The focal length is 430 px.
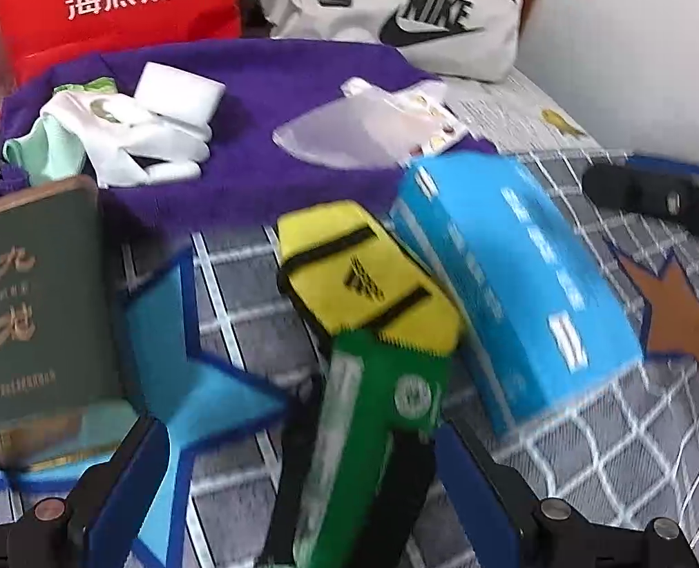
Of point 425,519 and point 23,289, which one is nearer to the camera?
point 23,289

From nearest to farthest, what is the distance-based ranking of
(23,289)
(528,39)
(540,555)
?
(540,555)
(23,289)
(528,39)

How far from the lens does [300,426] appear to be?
18.1 cm

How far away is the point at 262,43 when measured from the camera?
1.128 feet

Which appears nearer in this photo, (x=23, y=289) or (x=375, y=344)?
(x=23, y=289)

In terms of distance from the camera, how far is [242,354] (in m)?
0.204

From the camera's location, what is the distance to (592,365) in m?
0.176

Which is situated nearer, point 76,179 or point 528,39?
point 76,179

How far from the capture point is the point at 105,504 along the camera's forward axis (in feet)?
0.217

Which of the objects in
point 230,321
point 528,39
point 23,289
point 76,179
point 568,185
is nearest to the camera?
point 23,289

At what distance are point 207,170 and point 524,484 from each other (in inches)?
10.09

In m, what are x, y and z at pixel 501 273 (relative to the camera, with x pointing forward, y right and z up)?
(0.198, 0.074, 0.006)

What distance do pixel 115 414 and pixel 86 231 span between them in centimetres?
8.1

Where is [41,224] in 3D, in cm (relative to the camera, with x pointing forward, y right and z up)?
(15.0, -13.4, 2.9)

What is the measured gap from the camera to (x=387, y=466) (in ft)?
0.546

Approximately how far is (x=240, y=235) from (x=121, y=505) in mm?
189

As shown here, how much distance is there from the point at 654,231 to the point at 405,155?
0.984 feet

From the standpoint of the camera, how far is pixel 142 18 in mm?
293

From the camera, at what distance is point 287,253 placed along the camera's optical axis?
21.6cm

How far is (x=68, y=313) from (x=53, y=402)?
35 mm

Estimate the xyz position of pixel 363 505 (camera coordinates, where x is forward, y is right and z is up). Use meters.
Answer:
(0.158, 0.008, -0.091)

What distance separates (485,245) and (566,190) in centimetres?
20.5

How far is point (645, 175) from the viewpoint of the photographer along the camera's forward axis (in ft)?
0.392
